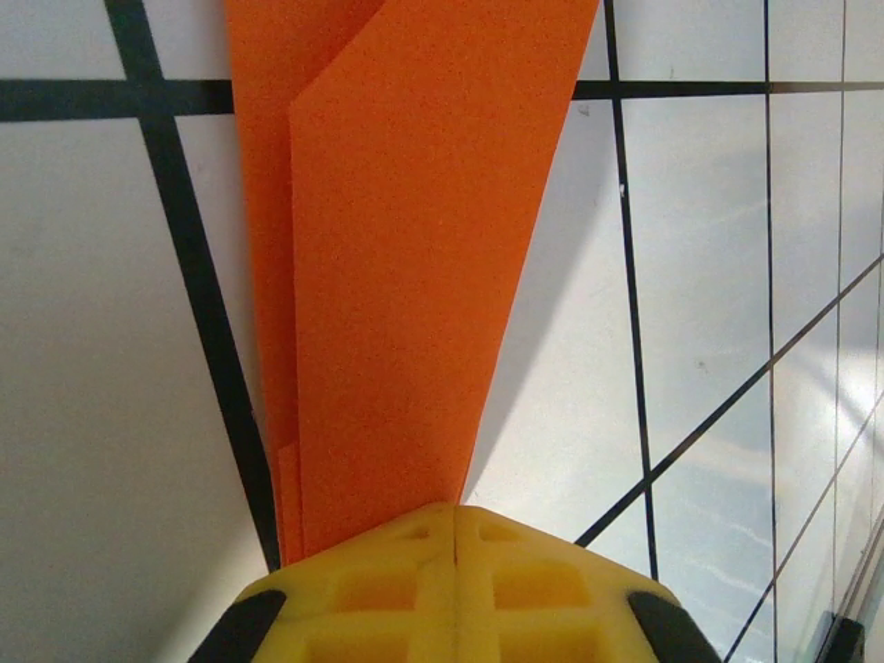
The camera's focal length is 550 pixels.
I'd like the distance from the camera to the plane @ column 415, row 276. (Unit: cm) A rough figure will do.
8 cm
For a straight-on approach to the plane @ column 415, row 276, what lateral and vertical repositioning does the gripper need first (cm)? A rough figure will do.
left: 1 cm, up: 4 cm
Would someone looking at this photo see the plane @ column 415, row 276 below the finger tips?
no
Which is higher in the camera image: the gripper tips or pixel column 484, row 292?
pixel column 484, row 292
